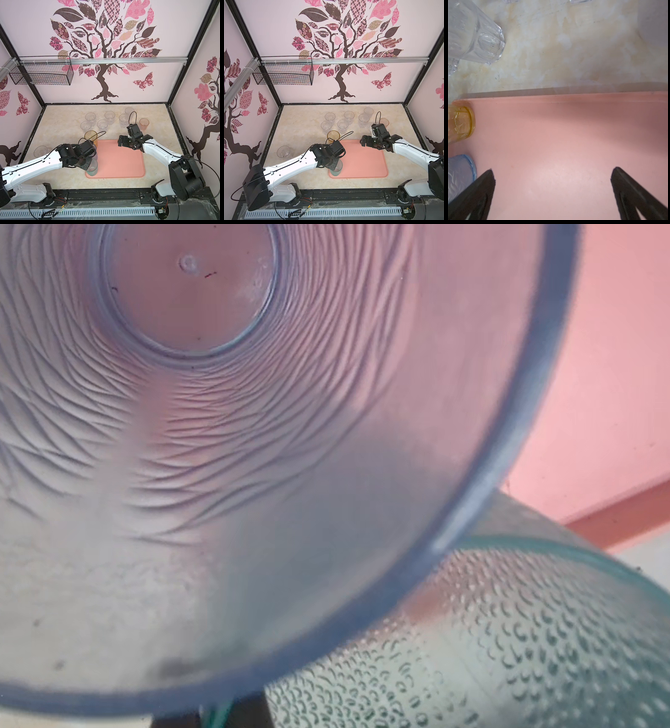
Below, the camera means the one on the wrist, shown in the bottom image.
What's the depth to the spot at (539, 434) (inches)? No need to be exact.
8 inches
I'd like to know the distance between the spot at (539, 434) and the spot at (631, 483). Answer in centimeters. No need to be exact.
3 centimeters
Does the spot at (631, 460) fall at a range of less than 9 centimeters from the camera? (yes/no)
No
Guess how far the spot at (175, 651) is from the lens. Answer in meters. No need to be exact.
0.06 meters
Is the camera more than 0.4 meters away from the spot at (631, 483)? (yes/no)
No
